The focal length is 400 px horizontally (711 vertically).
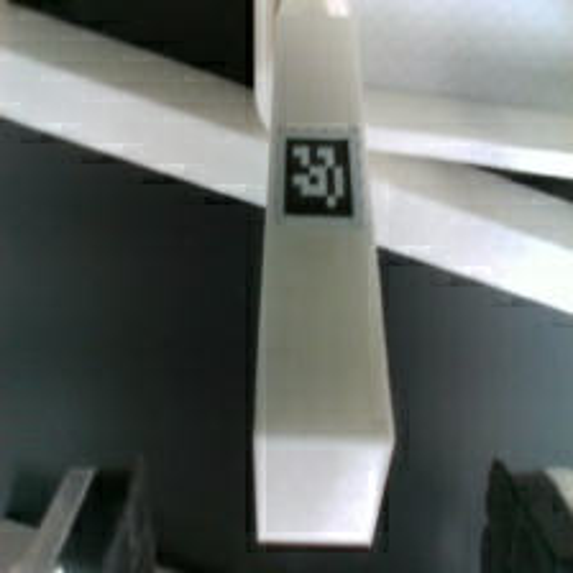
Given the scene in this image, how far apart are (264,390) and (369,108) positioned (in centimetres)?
13.3

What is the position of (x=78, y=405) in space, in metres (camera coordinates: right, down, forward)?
(-0.169, 0.055, 0.324)

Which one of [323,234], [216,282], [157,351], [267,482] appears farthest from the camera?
[157,351]

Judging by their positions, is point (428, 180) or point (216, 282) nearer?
point (428, 180)

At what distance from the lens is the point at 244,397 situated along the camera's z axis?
304mm

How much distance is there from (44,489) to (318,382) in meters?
0.371

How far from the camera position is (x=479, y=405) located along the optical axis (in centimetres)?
28.6

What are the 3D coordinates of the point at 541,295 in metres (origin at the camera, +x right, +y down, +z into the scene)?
(0.132, 0.004, 0.214)

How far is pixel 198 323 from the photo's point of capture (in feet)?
0.923

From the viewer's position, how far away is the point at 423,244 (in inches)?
8.26

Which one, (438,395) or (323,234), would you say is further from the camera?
(438,395)

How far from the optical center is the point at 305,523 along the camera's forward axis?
0.333 ft

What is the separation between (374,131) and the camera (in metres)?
0.193

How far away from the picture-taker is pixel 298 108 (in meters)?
0.140

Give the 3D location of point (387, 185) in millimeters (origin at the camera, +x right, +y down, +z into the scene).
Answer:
(48, -27, 200)

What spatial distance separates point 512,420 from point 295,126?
0.770 ft

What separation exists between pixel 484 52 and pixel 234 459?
241 mm

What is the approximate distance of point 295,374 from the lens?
3.81 inches

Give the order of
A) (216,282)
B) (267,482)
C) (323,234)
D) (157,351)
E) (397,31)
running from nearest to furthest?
(267,482) < (323,234) < (397,31) < (216,282) < (157,351)

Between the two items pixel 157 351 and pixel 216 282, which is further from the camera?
pixel 157 351

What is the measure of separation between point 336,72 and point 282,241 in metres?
0.054

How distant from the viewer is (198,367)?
297 mm

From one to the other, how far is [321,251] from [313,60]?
5.8 cm
